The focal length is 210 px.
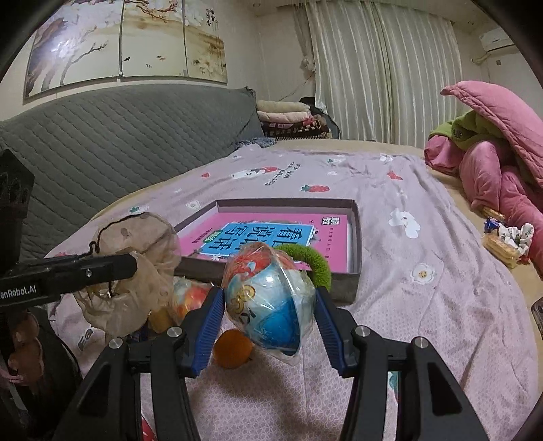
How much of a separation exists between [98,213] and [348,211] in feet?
2.659

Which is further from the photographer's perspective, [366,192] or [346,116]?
[346,116]

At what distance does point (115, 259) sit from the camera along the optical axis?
0.117 metres

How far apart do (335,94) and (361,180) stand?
7.594ft

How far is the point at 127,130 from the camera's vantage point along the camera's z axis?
67.5 centimetres

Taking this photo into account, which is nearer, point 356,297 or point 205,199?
point 356,297

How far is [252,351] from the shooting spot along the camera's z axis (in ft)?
0.539

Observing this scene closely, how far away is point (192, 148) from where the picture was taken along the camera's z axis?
105.8cm

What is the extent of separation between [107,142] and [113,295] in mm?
850

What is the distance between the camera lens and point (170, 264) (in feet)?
0.537

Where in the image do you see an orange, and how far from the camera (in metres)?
[234,348], 0.148 metres

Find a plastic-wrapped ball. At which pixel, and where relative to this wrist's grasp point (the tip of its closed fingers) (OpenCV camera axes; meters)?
(268, 299), offset (-0.002, -0.007, -0.032)

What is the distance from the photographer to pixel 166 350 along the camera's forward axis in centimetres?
6.3

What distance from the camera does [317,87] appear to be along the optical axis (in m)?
2.108

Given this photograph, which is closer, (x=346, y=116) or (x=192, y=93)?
(x=192, y=93)

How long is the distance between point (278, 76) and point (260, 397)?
3.130m

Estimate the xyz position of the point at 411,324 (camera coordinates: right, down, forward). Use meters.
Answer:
(0.136, 0.084, 0.153)

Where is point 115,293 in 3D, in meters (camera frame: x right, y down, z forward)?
(-0.114, 0.042, 0.120)

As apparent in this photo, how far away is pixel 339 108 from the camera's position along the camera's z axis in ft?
7.154
